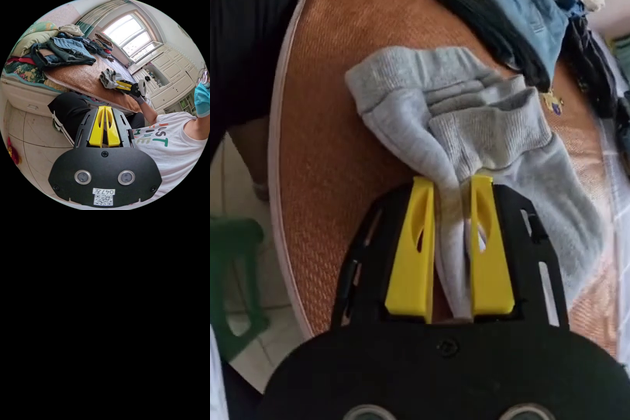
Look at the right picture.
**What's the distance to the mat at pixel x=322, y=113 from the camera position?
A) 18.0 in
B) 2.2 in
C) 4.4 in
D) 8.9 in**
D) 8.9 in

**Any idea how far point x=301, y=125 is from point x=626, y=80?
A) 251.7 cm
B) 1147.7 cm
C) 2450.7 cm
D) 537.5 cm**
A) 251.7 cm

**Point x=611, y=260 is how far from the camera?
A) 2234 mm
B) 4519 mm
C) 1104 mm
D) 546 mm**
D) 546 mm

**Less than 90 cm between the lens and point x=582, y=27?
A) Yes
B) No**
A) Yes

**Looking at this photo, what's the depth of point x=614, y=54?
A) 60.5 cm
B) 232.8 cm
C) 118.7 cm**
C) 118.7 cm

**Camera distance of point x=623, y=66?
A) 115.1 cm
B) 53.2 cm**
A) 115.1 cm

